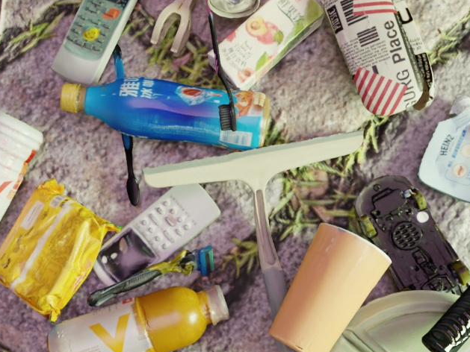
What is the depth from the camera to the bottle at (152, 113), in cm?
72.9
